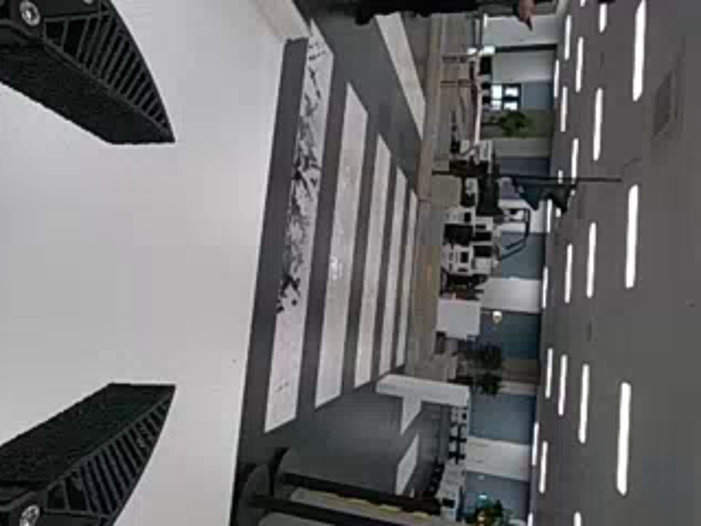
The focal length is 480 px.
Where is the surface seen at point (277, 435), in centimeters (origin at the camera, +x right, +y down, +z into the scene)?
(-40.1, 93.6, 258.2)

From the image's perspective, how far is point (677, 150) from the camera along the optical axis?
4.594 meters

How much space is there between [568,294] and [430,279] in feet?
14.089

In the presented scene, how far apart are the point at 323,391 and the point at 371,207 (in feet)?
5.478

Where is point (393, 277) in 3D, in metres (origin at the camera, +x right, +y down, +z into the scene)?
(0.465, 0.156, 5.246)

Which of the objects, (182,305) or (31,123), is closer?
(31,123)

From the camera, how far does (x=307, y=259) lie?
283.6 cm

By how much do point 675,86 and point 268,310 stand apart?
483.8 cm

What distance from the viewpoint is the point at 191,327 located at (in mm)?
515

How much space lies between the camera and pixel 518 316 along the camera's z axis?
13.307m

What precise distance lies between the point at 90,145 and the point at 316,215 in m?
2.555

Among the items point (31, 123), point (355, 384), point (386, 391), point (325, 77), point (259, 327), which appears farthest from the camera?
point (386, 391)

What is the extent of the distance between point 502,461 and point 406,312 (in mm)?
8941

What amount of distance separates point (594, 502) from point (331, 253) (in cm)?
599.6

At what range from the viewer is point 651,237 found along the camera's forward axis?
16.981 ft

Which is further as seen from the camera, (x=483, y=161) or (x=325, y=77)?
(x=483, y=161)

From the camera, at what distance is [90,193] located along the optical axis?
0.375m

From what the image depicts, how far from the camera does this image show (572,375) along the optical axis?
9.064m

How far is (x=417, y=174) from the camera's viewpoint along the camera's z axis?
6435 millimetres

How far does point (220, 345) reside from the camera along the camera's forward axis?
572 millimetres

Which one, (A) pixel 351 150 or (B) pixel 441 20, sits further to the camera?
(B) pixel 441 20

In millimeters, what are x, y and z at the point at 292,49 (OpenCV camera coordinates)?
(-301, -1103, 2438)

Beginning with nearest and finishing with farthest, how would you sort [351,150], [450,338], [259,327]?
[259,327], [351,150], [450,338]
